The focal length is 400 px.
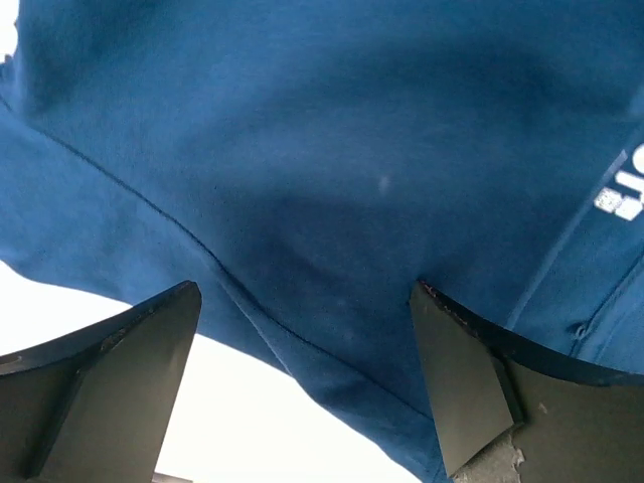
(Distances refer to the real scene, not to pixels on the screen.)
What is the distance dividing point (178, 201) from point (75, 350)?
7.7cm

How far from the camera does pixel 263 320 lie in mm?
164

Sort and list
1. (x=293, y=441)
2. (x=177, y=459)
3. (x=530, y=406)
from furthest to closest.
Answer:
(x=177, y=459), (x=293, y=441), (x=530, y=406)

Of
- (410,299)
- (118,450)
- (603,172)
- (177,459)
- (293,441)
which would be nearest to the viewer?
(118,450)

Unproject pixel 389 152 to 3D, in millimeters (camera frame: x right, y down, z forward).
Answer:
(21, -30, 124)

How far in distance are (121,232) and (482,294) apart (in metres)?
0.144

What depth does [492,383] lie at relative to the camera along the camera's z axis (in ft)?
0.267

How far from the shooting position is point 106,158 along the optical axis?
0.478 feet

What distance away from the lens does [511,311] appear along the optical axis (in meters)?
0.141

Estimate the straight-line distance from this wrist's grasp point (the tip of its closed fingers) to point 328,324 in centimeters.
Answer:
2.2

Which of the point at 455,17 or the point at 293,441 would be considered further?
the point at 293,441

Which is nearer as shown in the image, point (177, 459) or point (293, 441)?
point (293, 441)

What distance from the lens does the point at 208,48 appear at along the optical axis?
11.9 cm

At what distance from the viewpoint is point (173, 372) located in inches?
4.86

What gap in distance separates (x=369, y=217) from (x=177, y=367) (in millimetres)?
80

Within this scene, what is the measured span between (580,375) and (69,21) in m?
0.161

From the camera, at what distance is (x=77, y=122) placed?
14.0cm

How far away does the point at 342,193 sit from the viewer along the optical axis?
0.134 meters

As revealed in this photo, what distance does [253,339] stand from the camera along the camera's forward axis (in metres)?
0.180

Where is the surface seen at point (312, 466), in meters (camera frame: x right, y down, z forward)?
(-0.006, 0.128, 0.229)

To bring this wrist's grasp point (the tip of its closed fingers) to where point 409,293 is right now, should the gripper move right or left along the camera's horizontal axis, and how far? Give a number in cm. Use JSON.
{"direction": "right", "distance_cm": 3.9}

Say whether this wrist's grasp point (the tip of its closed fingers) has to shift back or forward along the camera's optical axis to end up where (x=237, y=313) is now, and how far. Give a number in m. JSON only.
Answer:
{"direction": "forward", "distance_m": 0.022}

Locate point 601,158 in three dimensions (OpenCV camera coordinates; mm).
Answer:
(79, -25, 110)

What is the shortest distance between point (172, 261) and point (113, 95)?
0.214 ft

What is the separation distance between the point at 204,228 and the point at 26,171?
0.076 m

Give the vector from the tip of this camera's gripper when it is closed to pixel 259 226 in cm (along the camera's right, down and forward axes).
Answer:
(-1.7, -2.4, -0.3)

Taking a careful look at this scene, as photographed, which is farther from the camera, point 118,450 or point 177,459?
point 177,459
